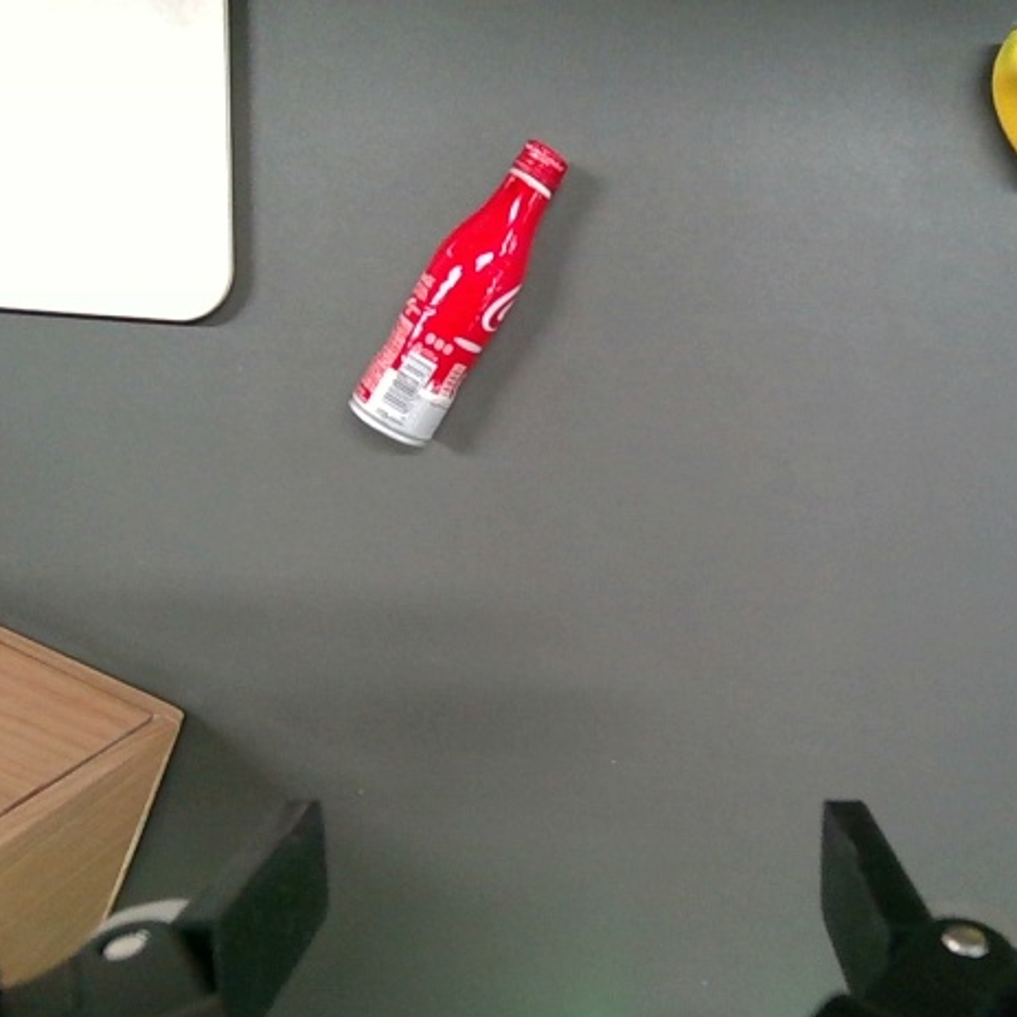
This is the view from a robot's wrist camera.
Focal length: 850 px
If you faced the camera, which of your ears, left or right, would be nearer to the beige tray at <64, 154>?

Right

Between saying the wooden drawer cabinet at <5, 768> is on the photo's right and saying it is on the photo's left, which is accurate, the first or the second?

The second

